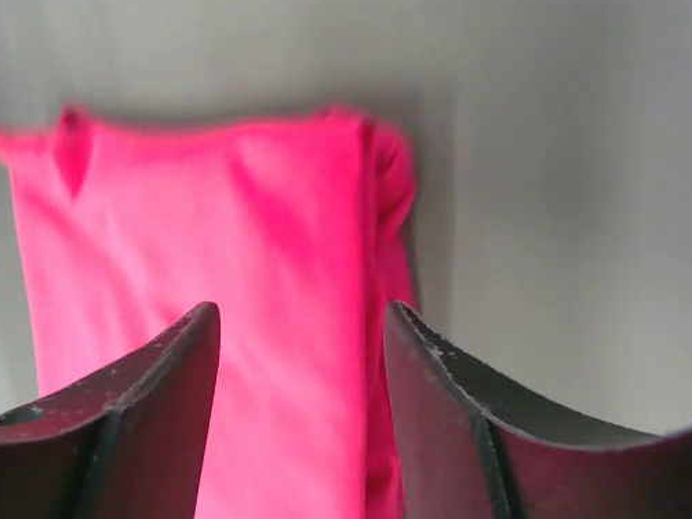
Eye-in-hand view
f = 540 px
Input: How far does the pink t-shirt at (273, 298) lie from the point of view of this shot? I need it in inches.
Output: 7.7 in
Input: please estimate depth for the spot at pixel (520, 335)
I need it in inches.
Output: 7.5 in
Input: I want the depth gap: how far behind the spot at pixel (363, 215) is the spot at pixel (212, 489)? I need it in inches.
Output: 2.1 in
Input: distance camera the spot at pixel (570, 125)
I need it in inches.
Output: 6.6 in
